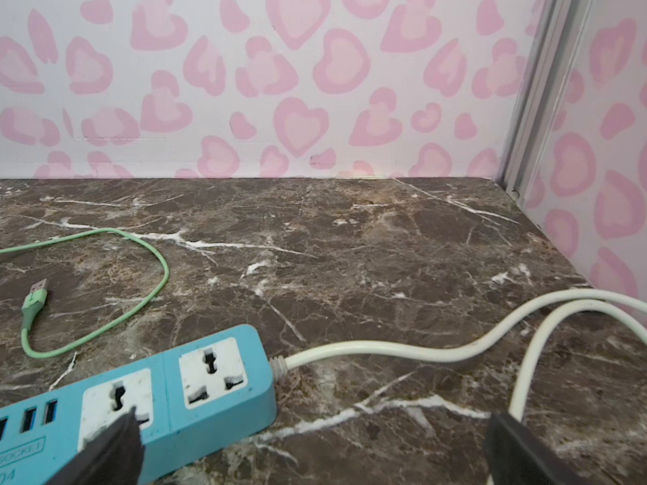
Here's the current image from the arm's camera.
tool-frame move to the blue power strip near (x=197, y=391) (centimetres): left: 6.4, then down: 8.9, then forward: 6.9
